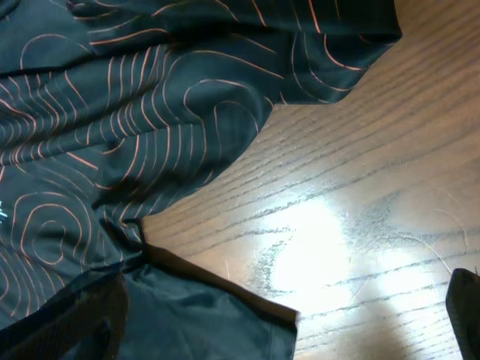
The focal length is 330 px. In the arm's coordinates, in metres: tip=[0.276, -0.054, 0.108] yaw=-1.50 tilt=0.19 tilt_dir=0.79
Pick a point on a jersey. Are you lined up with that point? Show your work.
Jersey: at (119, 100)
Where the gripper would land: (309, 180)
Offset right in the picture ~ -0.125 m
Offset up in the picture ~ 0.049 m
Picture right, in the arm's axes = (cos(yaw), sin(yaw)) = (cos(-1.50), sin(-1.50)) = (0.071, -0.997)
Picture up, in the arm's axes = (-sin(yaw), cos(yaw)) = (0.997, 0.071)
Move = offset right * picture right + offset up * picture up = -0.125 * (0.071, -0.997) + 0.049 * (0.997, 0.071) = (0.040, 0.128) m
New position = tip + move = (0.276, -0.054) + (0.040, 0.128) = (0.316, 0.074) m
Distance to move = sqrt(0.040**2 + 0.128**2) = 0.134 m
Lined up (within 0.02 m)? 0.134 >= 0.02, so no
